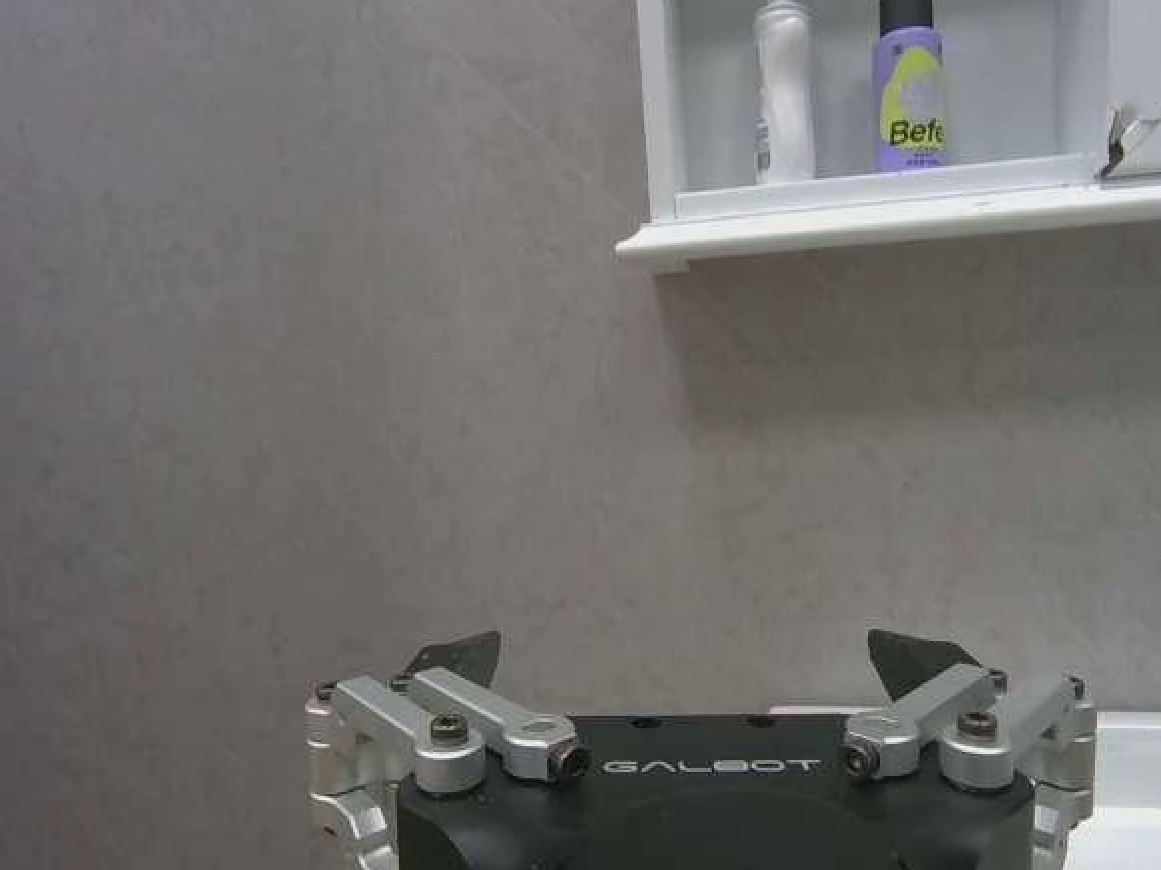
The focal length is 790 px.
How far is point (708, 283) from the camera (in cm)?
63.5
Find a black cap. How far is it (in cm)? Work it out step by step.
Location: (907, 5)
Edge pixels: (880, 11), (934, 3)
Apparent span = √((934 - 880)² + (11 - 3)²) = 55 px
True span ≈ 3.4 cm
Distance = focal length × true span / apparent span = 790 × 3.4 / 55 = 48.8 cm
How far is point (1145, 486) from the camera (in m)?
0.597
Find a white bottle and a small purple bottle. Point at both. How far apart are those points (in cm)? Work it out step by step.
White bottle: pixel (787, 129), depth ≈ 53.5 cm
Small purple bottle: pixel (911, 49), depth ≈ 51.1 cm
Gap across the image ≈ 8.8 cm
Depth gap = 53.5 - 51.1 = 2.4 cm
Distance = √(gap across the image² + depth gap²) = √(8.8² + 2.4²) = 9.1 cm
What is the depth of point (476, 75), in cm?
64.5
